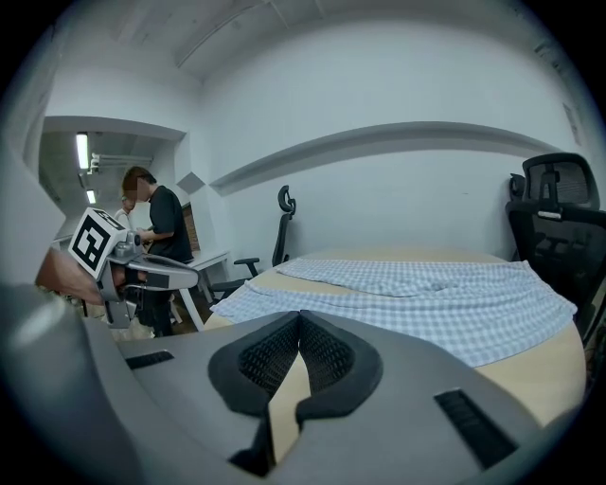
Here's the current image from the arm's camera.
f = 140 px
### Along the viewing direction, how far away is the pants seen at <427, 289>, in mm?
285 mm

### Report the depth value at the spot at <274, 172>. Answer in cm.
120.9 cm

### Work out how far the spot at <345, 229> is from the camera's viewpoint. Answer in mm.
1095 mm

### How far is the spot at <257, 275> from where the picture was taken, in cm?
135.4 cm

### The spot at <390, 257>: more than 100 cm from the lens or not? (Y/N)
N

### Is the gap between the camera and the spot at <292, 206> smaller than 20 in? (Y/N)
N

